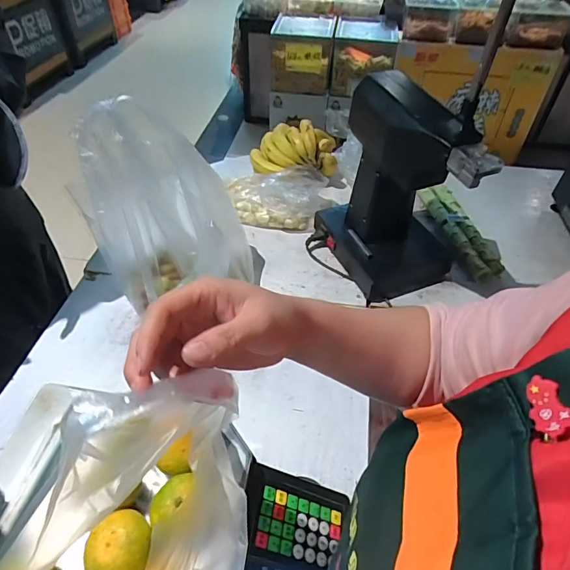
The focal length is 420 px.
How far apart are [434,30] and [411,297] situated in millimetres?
1545

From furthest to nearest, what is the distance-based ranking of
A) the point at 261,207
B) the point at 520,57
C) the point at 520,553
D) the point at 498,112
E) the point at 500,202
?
the point at 498,112
the point at 520,57
the point at 500,202
the point at 261,207
the point at 520,553

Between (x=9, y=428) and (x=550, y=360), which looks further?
(x=9, y=428)

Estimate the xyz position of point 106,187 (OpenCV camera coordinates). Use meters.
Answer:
(-0.302, -0.166, 0.712)

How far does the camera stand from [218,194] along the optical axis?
779 mm

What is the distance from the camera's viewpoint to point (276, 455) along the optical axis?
65.7 centimetres

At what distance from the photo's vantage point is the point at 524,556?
0.194m

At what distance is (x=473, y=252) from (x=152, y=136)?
68.8 centimetres

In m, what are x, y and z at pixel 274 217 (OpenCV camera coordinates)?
(-0.026, -0.163, 1.018)

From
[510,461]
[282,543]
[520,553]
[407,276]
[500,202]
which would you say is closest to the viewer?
[520,553]

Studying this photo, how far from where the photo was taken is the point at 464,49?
1.967 m

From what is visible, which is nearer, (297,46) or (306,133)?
(306,133)

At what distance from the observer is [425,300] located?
89.7cm

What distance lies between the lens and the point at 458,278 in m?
0.908

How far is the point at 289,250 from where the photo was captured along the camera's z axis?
0.974m

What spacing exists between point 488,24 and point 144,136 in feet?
6.373

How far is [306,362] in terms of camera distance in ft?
1.196

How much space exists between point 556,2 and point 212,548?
2314 mm

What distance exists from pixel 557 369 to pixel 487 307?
13.0cm

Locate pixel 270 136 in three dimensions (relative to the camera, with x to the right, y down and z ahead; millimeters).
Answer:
(-38, -389, 1101)

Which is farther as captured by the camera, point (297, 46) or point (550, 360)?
point (297, 46)

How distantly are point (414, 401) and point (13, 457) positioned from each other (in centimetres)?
46.0

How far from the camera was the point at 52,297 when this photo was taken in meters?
0.953
